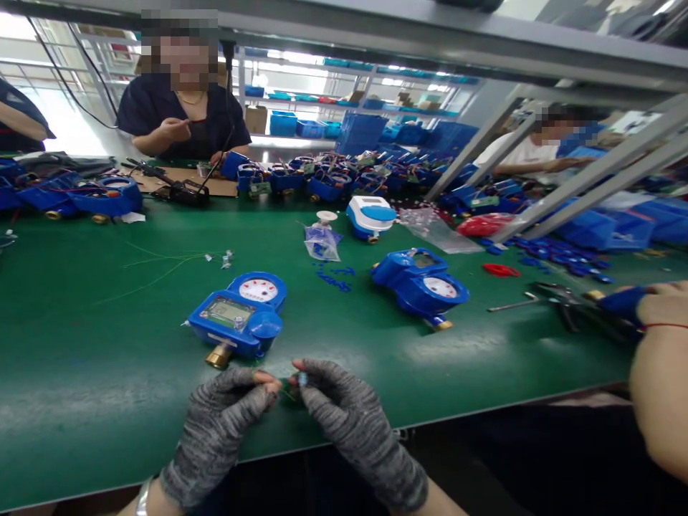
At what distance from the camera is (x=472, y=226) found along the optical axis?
0.832 m

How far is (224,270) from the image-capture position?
1.406ft

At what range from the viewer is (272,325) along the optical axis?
9.62 inches

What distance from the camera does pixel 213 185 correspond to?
2.261 feet

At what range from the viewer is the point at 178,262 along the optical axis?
41.0 cm

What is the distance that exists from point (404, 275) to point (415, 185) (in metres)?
0.783

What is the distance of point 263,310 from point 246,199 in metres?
0.610

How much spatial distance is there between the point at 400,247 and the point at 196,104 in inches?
42.52

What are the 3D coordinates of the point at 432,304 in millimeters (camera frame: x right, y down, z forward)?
(142, 106, 441)

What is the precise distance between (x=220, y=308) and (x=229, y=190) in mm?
632

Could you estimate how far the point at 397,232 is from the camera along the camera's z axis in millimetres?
757

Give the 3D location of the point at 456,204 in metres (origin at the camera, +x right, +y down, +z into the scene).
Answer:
(0.409, -0.271, 1.014)

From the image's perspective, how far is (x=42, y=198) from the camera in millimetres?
352

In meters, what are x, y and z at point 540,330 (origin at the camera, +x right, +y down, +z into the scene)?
(0.385, 0.196, 0.594)

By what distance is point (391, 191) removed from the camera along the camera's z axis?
1.011 metres

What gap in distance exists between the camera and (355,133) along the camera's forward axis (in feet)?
13.597
